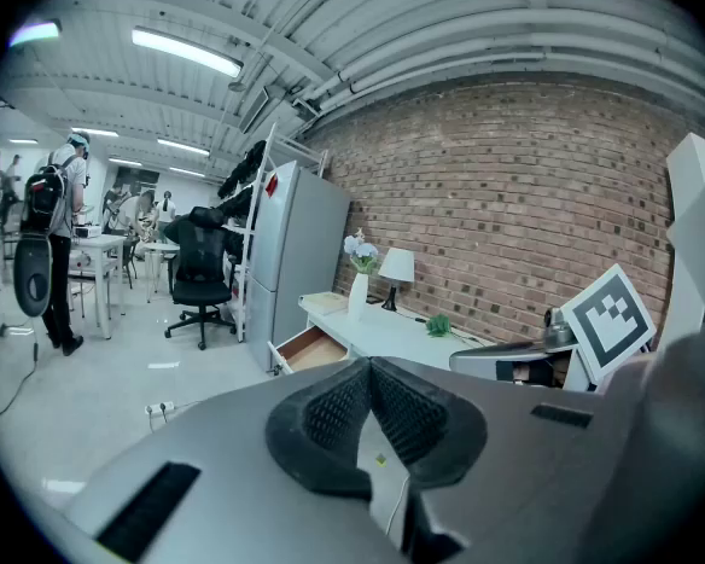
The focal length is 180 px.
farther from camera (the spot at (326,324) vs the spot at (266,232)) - the spot at (266,232)
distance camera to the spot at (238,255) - 1.5 m
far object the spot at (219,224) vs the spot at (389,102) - the spot at (219,224)
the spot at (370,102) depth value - 1.4 m
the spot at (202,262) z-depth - 1.6 m
